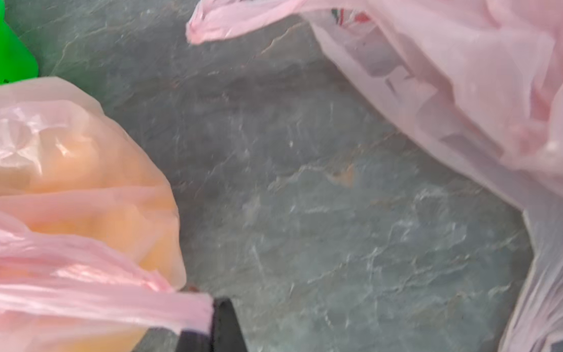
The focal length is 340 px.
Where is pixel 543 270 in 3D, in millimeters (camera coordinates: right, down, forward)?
(151, 50, 253)

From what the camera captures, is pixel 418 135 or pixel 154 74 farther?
pixel 154 74

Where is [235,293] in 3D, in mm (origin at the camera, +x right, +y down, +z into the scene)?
(-38, 82, 271)

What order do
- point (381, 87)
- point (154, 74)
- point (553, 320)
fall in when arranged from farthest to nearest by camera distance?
point (154, 74) > point (381, 87) > point (553, 320)

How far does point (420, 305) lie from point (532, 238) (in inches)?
3.06

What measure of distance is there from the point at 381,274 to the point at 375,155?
79mm

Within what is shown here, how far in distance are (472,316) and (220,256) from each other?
0.17 m

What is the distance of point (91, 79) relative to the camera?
13.24 inches

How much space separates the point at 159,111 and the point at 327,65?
0.16 metres

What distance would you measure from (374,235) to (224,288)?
0.12 m

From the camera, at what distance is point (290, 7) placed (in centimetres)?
26.0

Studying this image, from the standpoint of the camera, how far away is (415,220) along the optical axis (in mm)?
271

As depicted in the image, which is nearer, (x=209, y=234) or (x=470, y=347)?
(x=470, y=347)

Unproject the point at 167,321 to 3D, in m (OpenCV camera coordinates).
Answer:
(-0.029, 0.033, 0.085)

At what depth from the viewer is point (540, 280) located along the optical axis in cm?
25.3

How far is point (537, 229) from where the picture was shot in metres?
0.26

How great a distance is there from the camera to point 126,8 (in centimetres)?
35.4

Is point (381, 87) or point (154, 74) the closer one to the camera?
point (381, 87)

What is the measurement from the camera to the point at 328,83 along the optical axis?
30.2 centimetres

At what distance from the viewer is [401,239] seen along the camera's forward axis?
0.27 meters

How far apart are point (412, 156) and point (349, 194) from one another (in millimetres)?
52

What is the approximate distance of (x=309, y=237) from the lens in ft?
0.90

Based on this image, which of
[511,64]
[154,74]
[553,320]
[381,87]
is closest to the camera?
[511,64]
